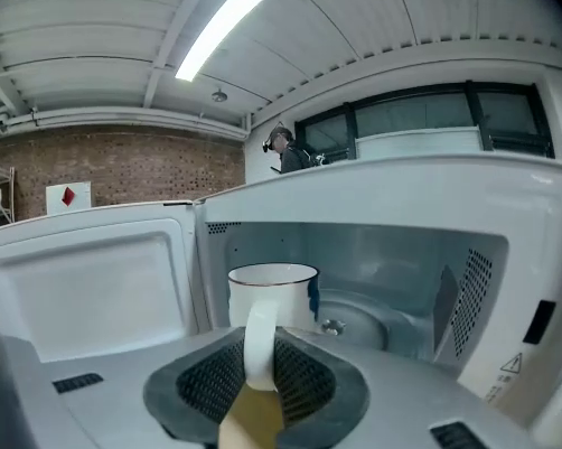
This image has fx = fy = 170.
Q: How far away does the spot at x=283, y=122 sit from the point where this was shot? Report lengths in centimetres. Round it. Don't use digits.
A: Two hundred seventy-one centimetres.
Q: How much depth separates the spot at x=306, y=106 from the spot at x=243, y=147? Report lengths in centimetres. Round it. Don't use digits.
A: Ninety-seven centimetres.
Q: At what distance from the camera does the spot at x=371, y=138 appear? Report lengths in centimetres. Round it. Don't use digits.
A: Two hundred sixteen centimetres.
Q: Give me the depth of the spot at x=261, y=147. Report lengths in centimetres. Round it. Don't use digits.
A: Three hundred five centimetres.
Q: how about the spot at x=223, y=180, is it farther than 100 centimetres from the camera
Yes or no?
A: Yes.
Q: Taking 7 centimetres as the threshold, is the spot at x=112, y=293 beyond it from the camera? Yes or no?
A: Yes.
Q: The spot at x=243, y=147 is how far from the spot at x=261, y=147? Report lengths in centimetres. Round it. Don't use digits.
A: Fifty-two centimetres.
